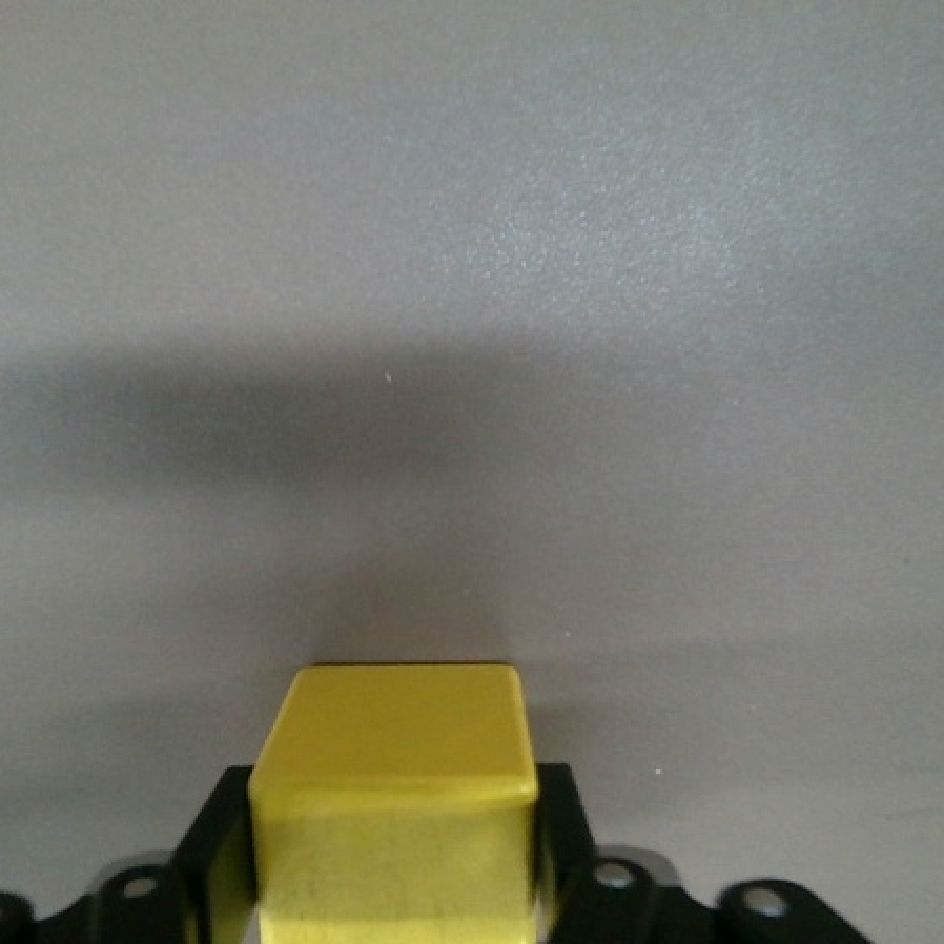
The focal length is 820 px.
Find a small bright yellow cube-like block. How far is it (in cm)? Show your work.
Pixel: (392, 787)
Endpoints: (255, 836), (530, 836)
Apparent span = 530 − 255 = 275 px
Physical span ≈ 4.6 cm
Distance from the camera = focal length × physical span / apparent span = 820 × 4.6 / 275 = 13.7 cm
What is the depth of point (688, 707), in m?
0.179
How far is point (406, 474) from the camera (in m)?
0.169
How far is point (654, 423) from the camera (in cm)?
16.5
